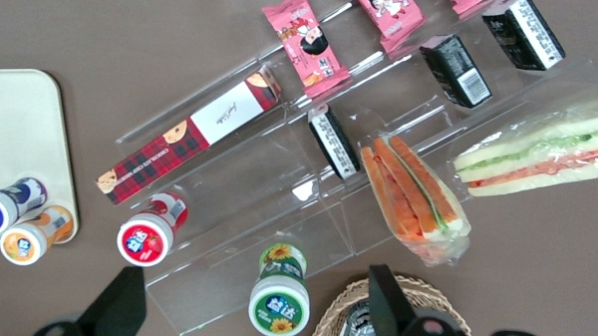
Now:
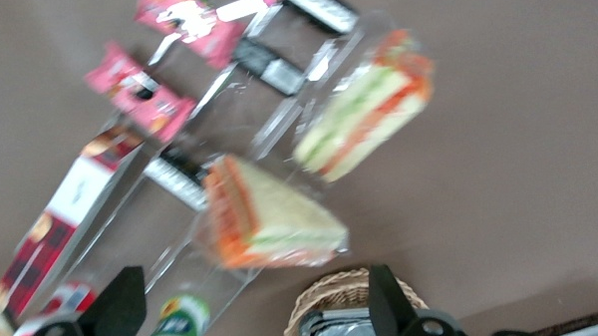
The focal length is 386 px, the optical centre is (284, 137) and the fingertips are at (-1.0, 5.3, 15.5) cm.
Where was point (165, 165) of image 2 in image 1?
[327, 123]
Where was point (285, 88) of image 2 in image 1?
[469, 97]
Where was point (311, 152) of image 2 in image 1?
[477, 163]
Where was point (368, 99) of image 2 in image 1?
[591, 140]
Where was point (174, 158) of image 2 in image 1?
[336, 119]
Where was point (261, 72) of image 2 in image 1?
[459, 75]
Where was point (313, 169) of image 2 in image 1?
[464, 179]
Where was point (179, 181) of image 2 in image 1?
[333, 143]
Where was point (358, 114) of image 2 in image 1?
[564, 149]
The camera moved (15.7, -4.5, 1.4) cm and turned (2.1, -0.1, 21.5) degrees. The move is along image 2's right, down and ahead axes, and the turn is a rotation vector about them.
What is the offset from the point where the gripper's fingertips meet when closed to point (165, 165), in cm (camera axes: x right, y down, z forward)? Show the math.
In image 1: (327, 123)
Lens distortion: small
Without the rotation = (327, 123) rotated by (-2.1, 0.1, -21.5) degrees = (322, 122)
Shift in x = 322 - 165 = 157 px
Pixels from centre = 322 - 284 = 38 px
Depth = (focal length · move right - pixels from centre · move ahead) / shift = (386 · 15.7 - 38 · 1.4) / 157 = (6060.2 - 53.2) / 157 = 6007 / 157 = 38.3 cm
Right of the camera = (x - centre x) · depth / focal length = (165 - 284) · 38.3 / 386 = -11.8 cm
Down from the camera = (y - centre y) · depth / focal length = (165 - 137) · 38.3 / 386 = 2.8 cm
Offset = (right, down, depth) - fingertips = (-11.8, 2.8, 38.3) - (-1.0, 5.3, 15.5) = (-10.8, -2.5, 22.8) cm
If I closed now, would that point be between the fingertips? no
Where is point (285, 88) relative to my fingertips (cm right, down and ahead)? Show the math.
In image 1: (469, 97)
Lens distortion: small
Without the rotation = (469, 97) rotated by (-2.1, 0.1, -21.5) degrees = (444, 46)
Shift in x = 444 - 285 = 159 px
Pixels from centre = 444 - 284 = 160 px
Depth = (focal length · move right - pixels from centre · move ahead) / shift = (386 · 15.7 - 160 · 1.4) / 159 = (6060.2 - 224) / 159 = 5836.2 / 159 = 36.7 cm
Right of the camera = (x - centre x) · depth / focal length = (285 - 284) · 36.7 / 386 = 0.1 cm
Down from the camera = (y - centre y) · depth / focal length = (88 - 137) · 36.7 / 386 = -4.7 cm
Offset = (right, down, depth) - fingertips = (0.1, -4.7, 36.7) - (-1.0, 5.3, 15.5) = (1.1, -10.0, 21.2) cm
If I closed now, would that point be between the fingertips? no
